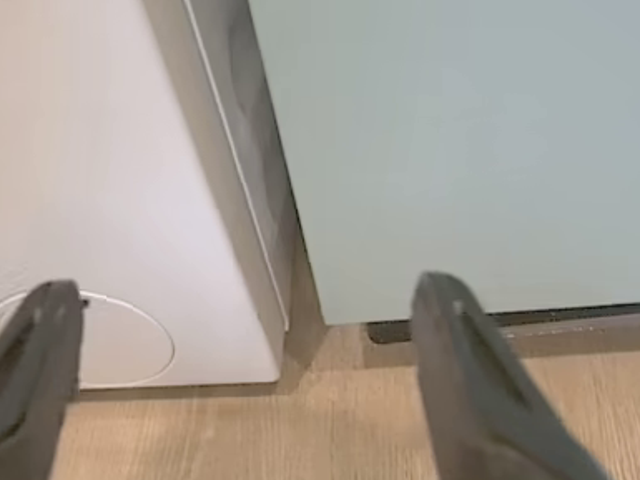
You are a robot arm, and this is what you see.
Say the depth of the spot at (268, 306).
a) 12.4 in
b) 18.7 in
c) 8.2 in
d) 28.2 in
b
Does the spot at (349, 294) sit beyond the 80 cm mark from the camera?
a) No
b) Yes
a
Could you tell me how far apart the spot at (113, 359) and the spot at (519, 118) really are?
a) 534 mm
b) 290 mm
b
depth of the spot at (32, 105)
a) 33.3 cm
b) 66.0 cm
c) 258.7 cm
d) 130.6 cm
a
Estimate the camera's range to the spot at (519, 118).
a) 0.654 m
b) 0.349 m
b
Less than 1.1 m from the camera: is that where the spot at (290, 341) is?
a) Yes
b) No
a
